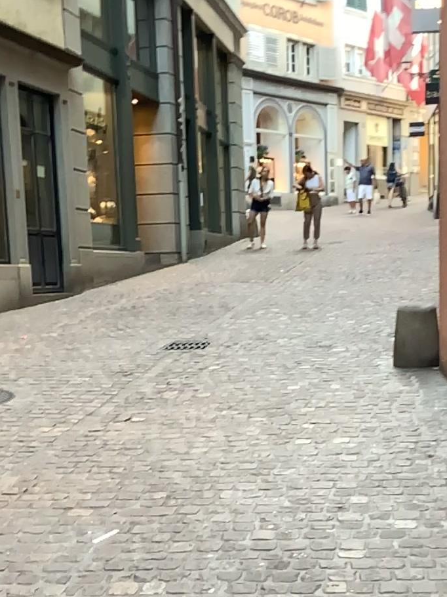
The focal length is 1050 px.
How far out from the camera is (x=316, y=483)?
4.38m

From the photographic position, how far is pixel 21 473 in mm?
4748

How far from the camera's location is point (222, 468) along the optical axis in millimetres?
4675

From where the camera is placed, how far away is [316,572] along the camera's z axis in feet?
11.1

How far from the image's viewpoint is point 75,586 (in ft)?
11.1

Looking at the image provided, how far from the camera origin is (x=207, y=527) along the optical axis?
3.90m
